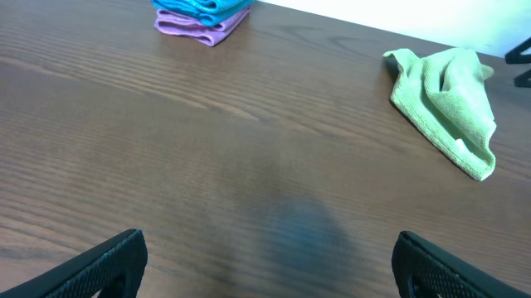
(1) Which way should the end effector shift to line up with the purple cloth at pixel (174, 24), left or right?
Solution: left
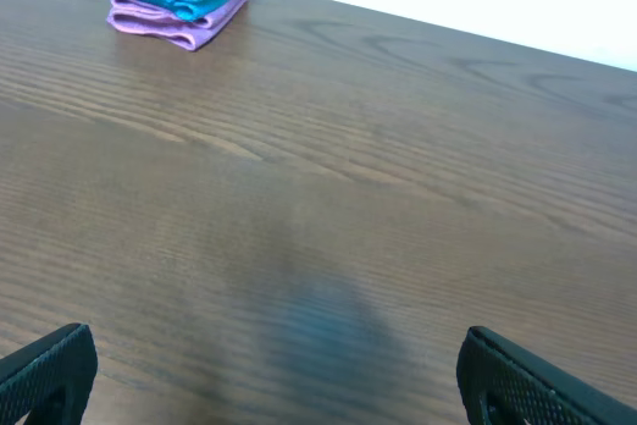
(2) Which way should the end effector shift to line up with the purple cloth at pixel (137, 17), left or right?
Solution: left
